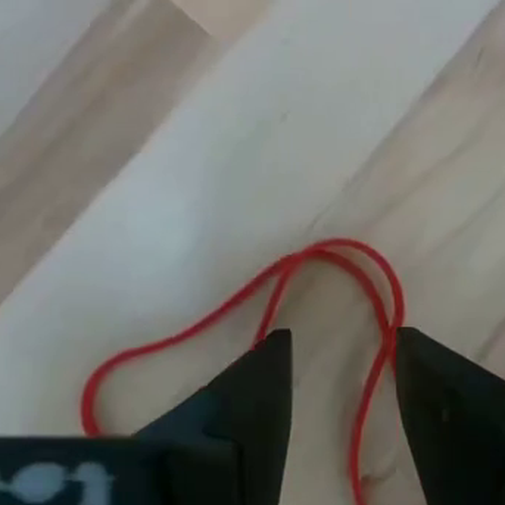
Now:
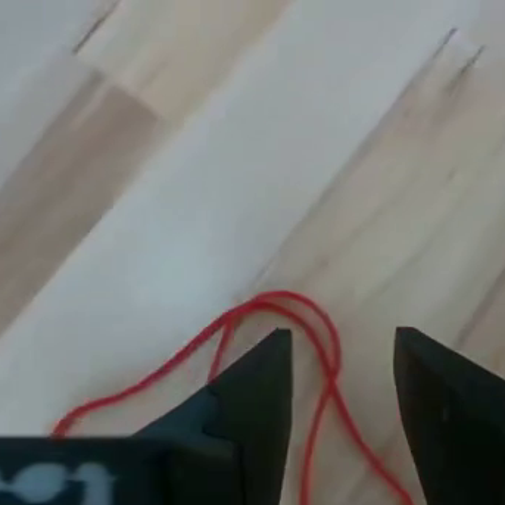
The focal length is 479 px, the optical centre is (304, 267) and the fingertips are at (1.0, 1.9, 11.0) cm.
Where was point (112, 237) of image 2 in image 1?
[153, 170]
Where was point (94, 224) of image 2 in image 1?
[133, 154]
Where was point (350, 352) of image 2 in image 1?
[413, 306]
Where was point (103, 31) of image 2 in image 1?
out of view
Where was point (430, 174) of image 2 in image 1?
[504, 121]
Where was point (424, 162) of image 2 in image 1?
[498, 108]
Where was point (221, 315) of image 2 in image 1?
[275, 263]
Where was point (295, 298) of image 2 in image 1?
[356, 246]
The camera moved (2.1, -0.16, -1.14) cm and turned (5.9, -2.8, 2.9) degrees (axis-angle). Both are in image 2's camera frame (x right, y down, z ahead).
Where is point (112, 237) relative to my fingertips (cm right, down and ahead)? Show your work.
Match in image 1: (153, 170)
Lens distortion: small
Corrected for the turn = (153, 170) rotated by (-5.9, 2.8, -2.9) degrees = (177, 228)
Parallax in x = 177 - 112 = 65 px
Pixels from centre = 177 - 304 = -127 px
Depth = (focal length * move right - pixels from centre * move ahead) / parallax = (479 * 2.1 - (-127) * (-1.14)) / 65 = (1005.9 - 144.78) / 65 = 861.12 / 65 = 13.2 cm
Right of the camera = (x - centre x) * depth / focal length = (112 - 304) * 13.2 / 479 = -5.3 cm
Down from the camera = (y - centre y) * depth / focal length = (237 - 267) * 13.2 / 479 = -0.8 cm
Offset = (right, down, depth) - fingertips = (-5.3, -0.8, 13.2) - (1.0, 1.9, 11.0) = (-6.3, -2.7, 2.2) cm
Would the fingertips close on that exact spot? no
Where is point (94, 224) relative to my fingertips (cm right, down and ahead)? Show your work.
Match in image 1: (133, 154)
Lens distortion: small
Corrected for the turn = (133, 154) rotated by (-5.9, 2.8, -2.9) degrees = (158, 214)
Parallax in x = 158 - 94 = 64 px
Pixels from centre = 158 - 304 = -146 px
Depth = (focal length * move right - pixels from centre * move ahead) / parallax = (479 * 2.1 - (-146) * (-1.14)) / 64 = (1005.9 - 166.44) / 64 = 839.46 / 64 = 13.1 cm
Right of the camera = (x - centre x) * depth / focal length = (94 - 304) * 13.1 / 479 = -5.7 cm
Down from the camera = (y - centre y) * depth / focal length = (224 - 267) * 13.1 / 479 = -1.2 cm
Offset = (right, down, depth) - fingertips = (-5.7, -1.2, 13.1) - (1.0, 1.9, 11.0) = (-6.7, -3.1, 2.1) cm
Would the fingertips close on that exact spot? no
